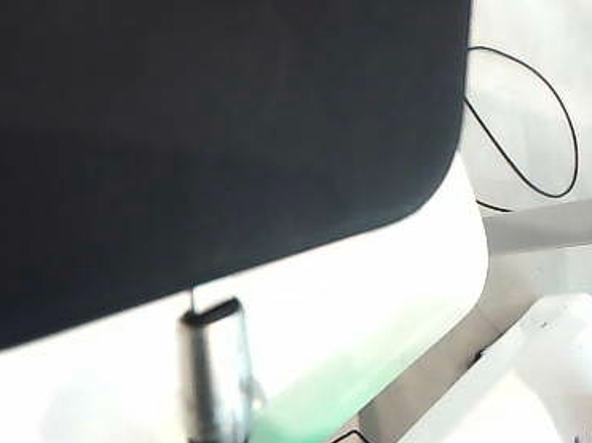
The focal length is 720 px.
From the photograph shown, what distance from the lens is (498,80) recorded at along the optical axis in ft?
5.88

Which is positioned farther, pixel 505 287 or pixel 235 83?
pixel 505 287

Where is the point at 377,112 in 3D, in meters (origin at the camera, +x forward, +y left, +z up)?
(0.094, -0.011, 0.014)

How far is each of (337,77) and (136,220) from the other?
30 mm

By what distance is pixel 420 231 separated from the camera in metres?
0.43

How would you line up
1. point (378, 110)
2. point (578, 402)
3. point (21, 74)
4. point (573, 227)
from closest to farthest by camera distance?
1. point (21, 74)
2. point (378, 110)
3. point (578, 402)
4. point (573, 227)

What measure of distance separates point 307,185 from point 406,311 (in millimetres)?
333

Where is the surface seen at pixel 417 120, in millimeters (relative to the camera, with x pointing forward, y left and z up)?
(99, -17, 14)

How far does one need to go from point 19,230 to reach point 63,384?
0.707ft

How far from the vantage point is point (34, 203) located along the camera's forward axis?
69 millimetres

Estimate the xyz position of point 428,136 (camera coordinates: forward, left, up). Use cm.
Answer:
(10.1, -1.9, 1.2)

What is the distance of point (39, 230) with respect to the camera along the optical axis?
0.230 ft

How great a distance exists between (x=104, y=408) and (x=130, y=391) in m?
0.01

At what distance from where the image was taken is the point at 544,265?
173.8cm

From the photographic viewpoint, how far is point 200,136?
0.256 ft

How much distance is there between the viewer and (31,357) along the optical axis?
0.26 metres

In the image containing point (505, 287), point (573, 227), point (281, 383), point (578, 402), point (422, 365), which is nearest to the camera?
point (281, 383)

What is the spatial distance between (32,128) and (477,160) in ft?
5.51

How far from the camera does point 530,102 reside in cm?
188.2

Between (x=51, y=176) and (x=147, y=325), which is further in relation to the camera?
(x=147, y=325)

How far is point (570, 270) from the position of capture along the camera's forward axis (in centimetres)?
182.2

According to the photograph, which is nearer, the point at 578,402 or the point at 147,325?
the point at 147,325

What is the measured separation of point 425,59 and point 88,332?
0.706 feet
